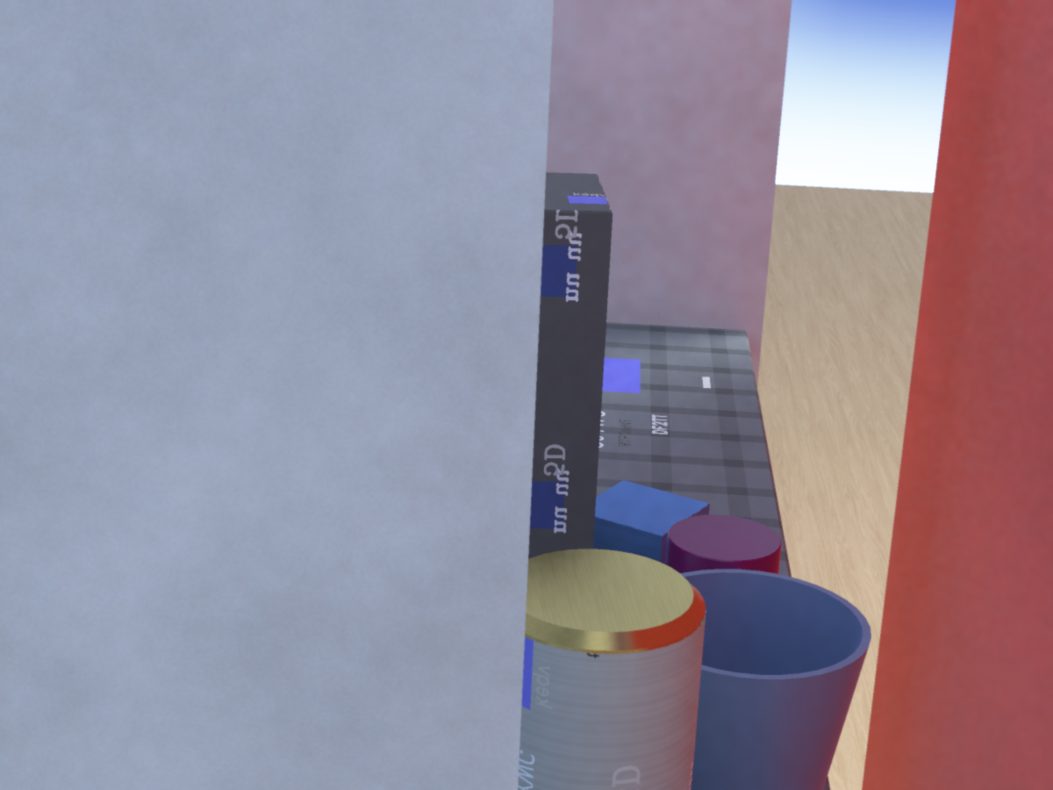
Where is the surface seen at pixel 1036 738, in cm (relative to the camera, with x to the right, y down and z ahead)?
(23.7, 16.0, 84.1)

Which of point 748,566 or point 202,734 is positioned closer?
point 202,734

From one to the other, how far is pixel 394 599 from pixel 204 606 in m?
0.046

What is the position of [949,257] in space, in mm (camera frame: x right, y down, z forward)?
(264, -86, 1128)

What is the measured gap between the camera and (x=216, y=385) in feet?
1.373

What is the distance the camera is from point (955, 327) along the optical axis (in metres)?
1.098

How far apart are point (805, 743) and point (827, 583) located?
2.042 meters

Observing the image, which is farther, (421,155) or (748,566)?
(748,566)

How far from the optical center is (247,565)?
1.427 feet

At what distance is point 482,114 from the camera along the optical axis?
0.407 metres

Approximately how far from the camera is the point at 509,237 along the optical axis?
1.372ft

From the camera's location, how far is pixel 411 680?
0.453 m

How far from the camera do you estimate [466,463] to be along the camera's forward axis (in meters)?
0.436

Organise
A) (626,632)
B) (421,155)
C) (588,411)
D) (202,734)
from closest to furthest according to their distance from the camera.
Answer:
(421,155) < (202,734) < (626,632) < (588,411)

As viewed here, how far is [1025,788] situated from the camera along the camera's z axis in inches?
33.74

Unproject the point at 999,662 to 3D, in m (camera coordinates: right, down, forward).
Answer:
(0.243, 0.137, 0.928)

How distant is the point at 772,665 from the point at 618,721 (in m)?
0.163

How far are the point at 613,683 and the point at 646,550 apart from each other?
263 mm

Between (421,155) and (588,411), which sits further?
(588,411)

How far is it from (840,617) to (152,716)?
29.7 centimetres

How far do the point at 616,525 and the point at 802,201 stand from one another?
4.213 m

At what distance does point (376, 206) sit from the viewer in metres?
0.411

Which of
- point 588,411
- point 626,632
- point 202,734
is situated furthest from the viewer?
point 588,411
